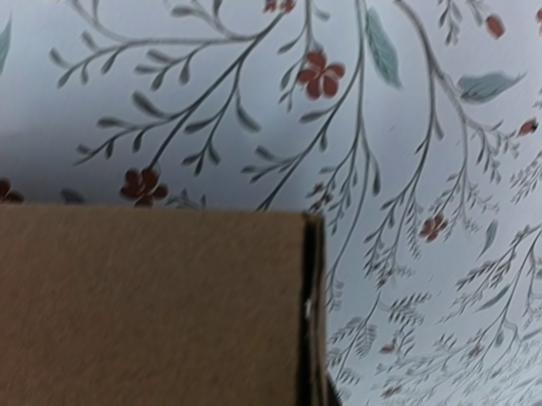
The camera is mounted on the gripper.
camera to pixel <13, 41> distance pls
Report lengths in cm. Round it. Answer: Approx. 9 cm.
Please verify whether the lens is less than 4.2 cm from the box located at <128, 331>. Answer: No.
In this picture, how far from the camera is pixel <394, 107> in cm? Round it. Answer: Approx. 12 cm.
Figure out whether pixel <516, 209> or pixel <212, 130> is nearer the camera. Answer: Pixel <212, 130>.
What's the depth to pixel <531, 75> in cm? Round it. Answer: Approx. 11 cm.
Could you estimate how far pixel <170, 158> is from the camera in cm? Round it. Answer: Approx. 12 cm.
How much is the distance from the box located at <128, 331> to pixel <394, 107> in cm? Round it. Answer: Approx. 11 cm.
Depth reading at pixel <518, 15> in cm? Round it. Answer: Approx. 10 cm.
